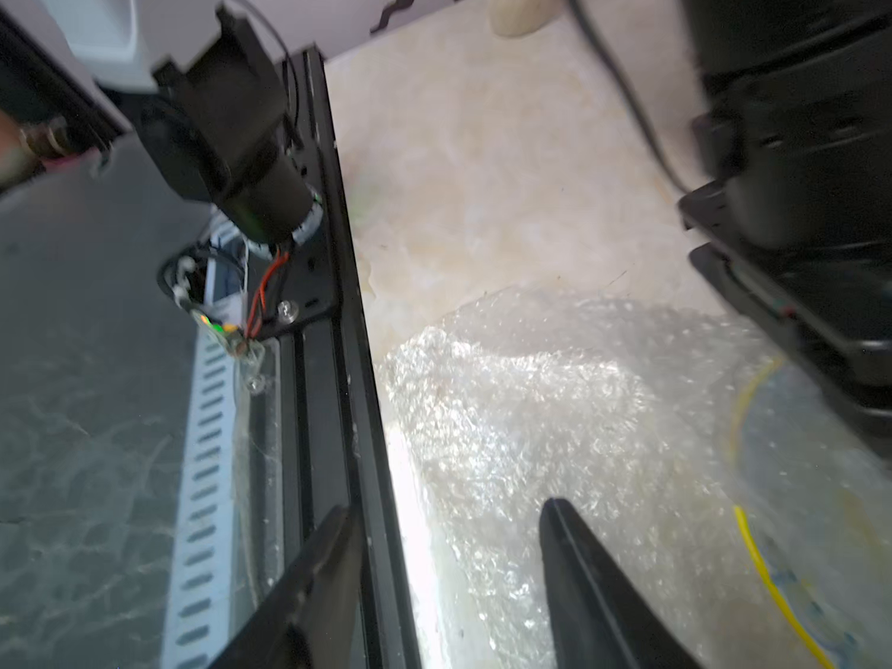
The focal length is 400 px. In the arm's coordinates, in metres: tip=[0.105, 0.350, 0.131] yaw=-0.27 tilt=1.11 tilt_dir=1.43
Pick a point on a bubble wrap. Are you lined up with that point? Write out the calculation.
Bubble wrap: at (549, 393)
Where the gripper would land if it went straight down: (516, 573)
Offset right in the picture ≈ 0.026 m
Offset up in the picture ≈ 0.081 m
Picture right, in the arm's axes = (cos(yaw), sin(yaw)) = (cos(-0.27), sin(-0.27)) = (0.964, -0.267)
Picture up, in the arm's axes = (-sin(yaw), cos(yaw)) = (0.267, 0.964)
Move = offset right × picture right + offset up × picture up = 0.026 × (0.964, -0.267) + 0.081 × (0.267, 0.964) = (0.047, 0.071) m
Target = tip + move = (0.105, 0.350) + (0.047, 0.071) = (0.152, 0.421) m
Distance to move = √(0.047² + 0.071²) = 0.085 m
Lined up (within 0.02 m)? 0.085 ≥ 0.02, so no
